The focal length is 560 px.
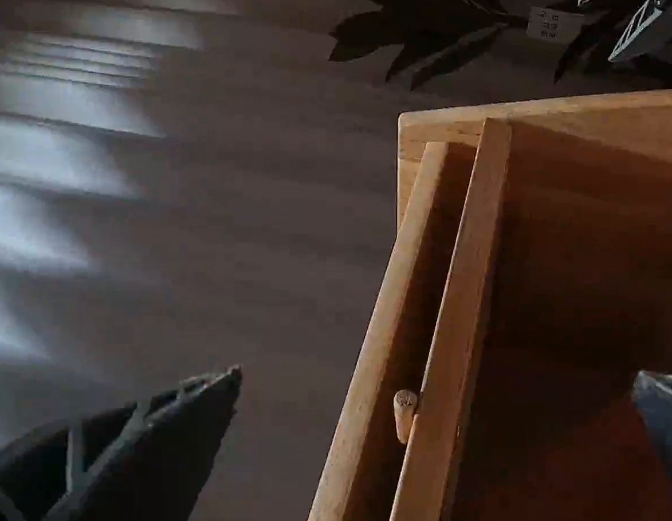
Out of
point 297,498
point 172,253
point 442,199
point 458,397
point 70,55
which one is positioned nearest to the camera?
point 458,397

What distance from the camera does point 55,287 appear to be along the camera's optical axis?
4.540 feet

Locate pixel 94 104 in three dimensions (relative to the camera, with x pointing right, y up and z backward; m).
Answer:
(-0.722, 0.454, -1.688)

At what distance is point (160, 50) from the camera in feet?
5.83

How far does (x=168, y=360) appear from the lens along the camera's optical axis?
4.056 ft

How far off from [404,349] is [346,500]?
0.249 ft

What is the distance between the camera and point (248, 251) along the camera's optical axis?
1.34 metres

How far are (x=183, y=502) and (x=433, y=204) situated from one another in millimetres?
262

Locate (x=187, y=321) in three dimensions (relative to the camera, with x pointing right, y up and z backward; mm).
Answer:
(-328, -133, -1274)

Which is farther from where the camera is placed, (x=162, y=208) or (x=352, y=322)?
(x=162, y=208)

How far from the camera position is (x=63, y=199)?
150.0cm

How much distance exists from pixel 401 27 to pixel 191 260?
29.48 inches

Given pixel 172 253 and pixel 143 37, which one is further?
pixel 143 37

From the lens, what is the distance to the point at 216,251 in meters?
1.35

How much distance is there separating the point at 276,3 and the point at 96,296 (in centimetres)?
110.8

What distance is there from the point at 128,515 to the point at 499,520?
308 mm

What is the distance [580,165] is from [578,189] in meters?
0.02

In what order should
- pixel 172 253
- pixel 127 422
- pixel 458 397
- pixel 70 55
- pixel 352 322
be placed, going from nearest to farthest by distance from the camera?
pixel 127 422 → pixel 458 397 → pixel 352 322 → pixel 172 253 → pixel 70 55

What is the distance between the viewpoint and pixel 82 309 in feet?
4.40

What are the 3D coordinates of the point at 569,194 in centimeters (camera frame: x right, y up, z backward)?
(15.4, 4.4, -35.3)

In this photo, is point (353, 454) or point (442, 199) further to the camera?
point (442, 199)

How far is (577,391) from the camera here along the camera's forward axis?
1.706 ft

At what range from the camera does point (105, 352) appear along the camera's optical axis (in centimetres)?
127.4
